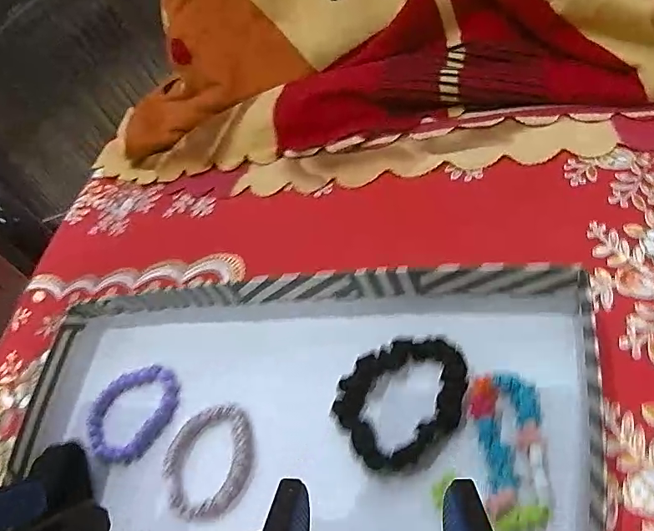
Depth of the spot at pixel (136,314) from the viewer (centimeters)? It's about 32.9 cm away.
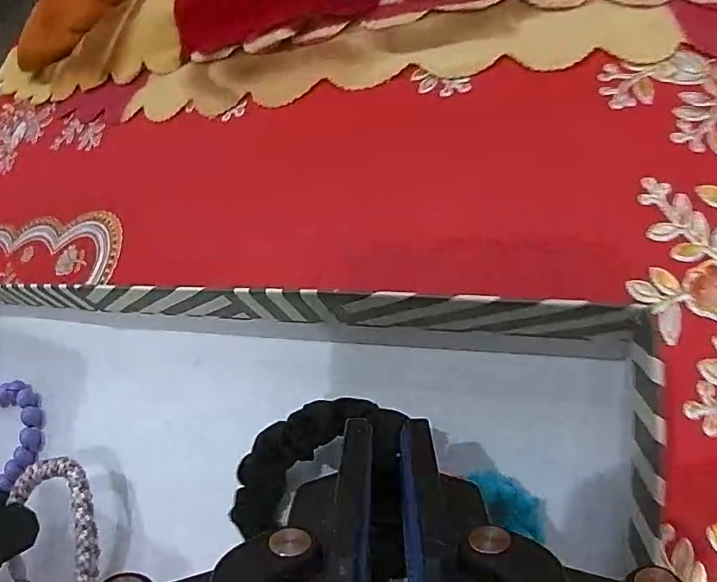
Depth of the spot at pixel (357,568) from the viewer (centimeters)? It's about 7.4 cm away.
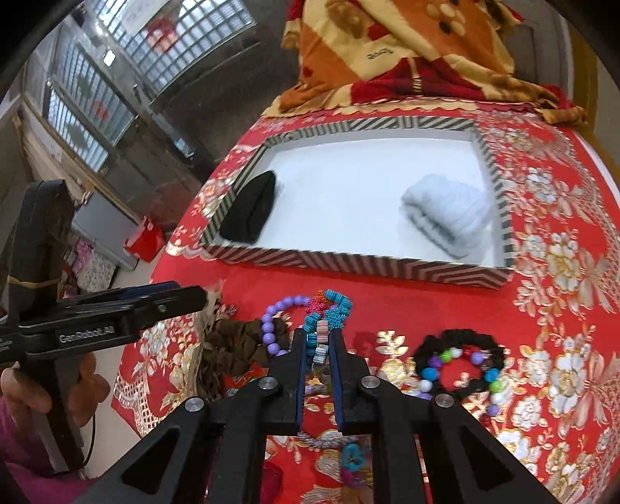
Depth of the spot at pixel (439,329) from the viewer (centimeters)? It's about 16.4 cm away.
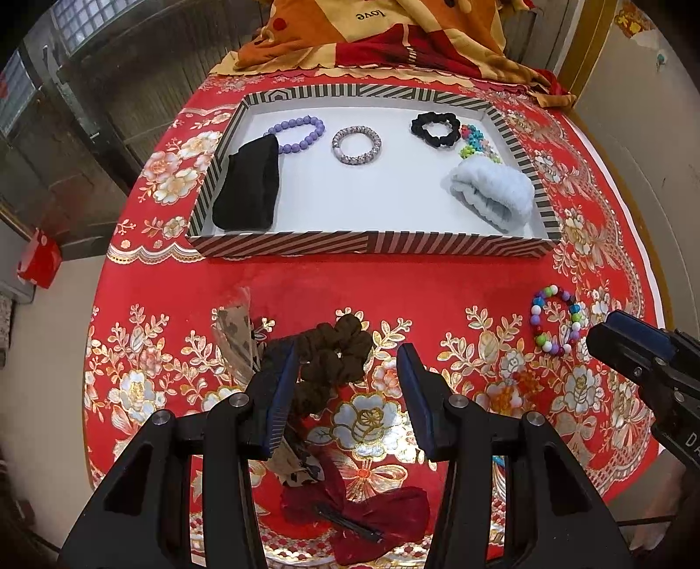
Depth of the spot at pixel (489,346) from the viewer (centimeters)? It's about 19.1 cm away.
